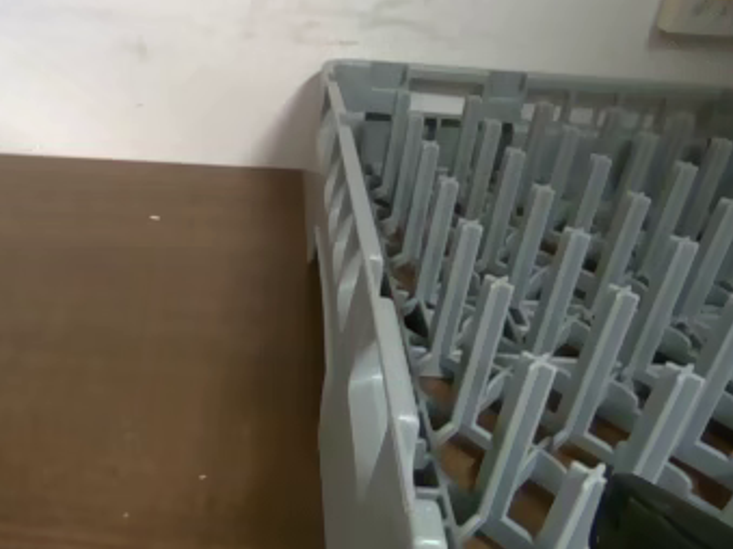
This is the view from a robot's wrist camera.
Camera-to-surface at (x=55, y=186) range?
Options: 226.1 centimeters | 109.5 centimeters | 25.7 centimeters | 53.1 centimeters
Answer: 53.1 centimeters
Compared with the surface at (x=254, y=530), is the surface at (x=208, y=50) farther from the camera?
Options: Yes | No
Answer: Yes
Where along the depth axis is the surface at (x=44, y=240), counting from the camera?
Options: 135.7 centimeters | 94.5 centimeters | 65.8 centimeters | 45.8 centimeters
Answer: 45.8 centimeters
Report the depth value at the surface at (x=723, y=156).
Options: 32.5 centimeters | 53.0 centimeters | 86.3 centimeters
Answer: 53.0 centimeters
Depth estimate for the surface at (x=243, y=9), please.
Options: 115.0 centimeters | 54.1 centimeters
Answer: 54.1 centimeters
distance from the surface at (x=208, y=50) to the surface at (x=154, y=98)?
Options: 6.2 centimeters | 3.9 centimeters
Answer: 6.2 centimeters
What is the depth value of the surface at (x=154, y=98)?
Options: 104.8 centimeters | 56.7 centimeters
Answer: 56.7 centimeters
